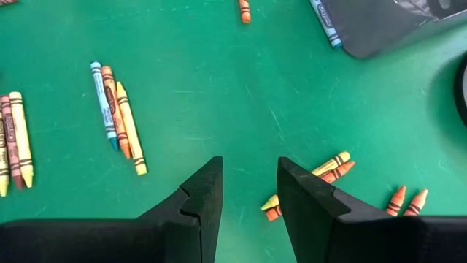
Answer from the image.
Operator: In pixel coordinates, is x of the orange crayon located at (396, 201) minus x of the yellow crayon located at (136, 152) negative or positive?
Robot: positive
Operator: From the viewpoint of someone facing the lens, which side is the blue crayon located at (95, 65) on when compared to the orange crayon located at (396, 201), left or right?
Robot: right
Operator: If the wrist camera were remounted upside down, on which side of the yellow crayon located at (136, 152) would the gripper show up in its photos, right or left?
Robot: left
